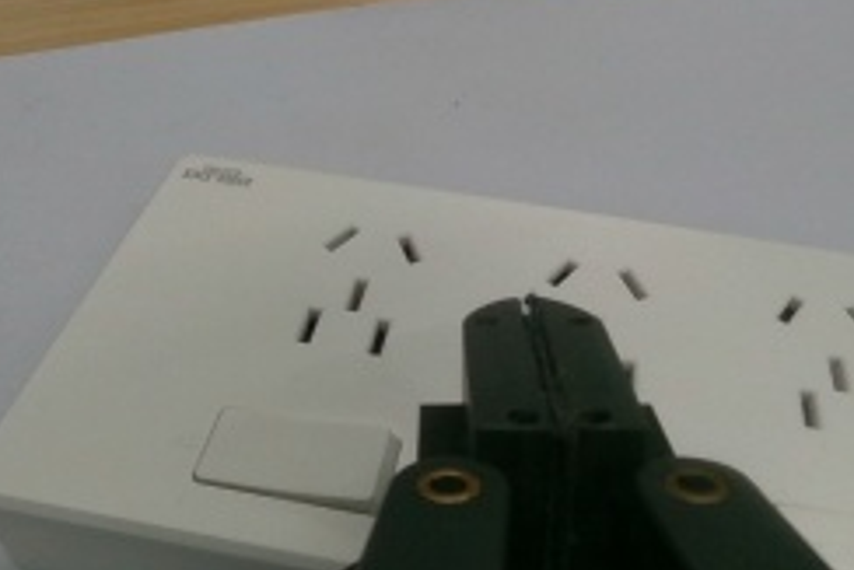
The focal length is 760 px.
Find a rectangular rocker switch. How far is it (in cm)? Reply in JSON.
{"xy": [299, 459], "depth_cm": 11.6}
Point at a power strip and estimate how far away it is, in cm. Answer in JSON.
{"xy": [757, 375], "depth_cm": 13.3}
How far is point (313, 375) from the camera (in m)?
0.129
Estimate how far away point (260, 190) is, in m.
0.160
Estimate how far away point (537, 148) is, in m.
0.217
